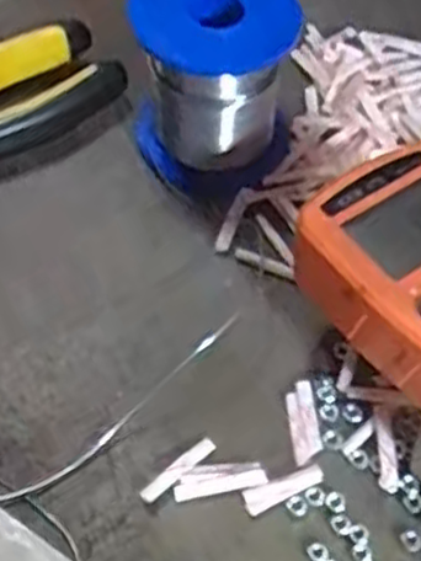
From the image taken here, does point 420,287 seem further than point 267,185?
No

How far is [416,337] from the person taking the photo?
253 mm

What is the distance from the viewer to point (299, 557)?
0.28 metres

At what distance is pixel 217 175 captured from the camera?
362 millimetres

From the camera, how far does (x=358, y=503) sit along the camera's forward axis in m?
0.29

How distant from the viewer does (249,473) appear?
290 millimetres

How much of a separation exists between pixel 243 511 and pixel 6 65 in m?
0.21

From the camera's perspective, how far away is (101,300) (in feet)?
1.10

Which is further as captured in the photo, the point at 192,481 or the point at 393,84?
the point at 393,84

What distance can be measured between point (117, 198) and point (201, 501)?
0.427 feet

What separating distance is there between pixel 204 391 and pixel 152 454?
3.0cm

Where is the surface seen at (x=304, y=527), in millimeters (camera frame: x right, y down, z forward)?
(31, 82, 283)

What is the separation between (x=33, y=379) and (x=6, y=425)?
0.02 m

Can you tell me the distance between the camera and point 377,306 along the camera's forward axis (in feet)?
0.85

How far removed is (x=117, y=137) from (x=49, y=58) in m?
0.05

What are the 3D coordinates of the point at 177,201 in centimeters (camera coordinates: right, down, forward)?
(-1.2, -3.1, 35.7)

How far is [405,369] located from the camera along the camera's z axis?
261 millimetres

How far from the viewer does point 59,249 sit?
1.140 feet

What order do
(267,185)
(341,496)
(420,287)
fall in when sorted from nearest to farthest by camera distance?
(420,287), (341,496), (267,185)

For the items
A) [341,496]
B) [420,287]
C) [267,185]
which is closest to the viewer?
[420,287]

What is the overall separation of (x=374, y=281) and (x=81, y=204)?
0.457 ft

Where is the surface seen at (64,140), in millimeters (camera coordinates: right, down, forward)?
(-60, -57, 378)
